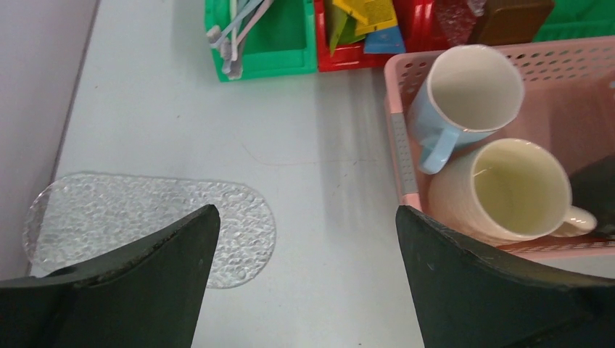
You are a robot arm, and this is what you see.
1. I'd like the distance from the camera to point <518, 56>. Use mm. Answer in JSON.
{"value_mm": 329}
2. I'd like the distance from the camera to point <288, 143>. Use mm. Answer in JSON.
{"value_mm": 382}
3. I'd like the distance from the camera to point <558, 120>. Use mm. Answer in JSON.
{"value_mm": 377}
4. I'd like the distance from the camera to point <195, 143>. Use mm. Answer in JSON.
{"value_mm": 385}
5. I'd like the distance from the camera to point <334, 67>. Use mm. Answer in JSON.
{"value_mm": 374}
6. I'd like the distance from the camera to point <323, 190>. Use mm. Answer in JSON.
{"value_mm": 365}
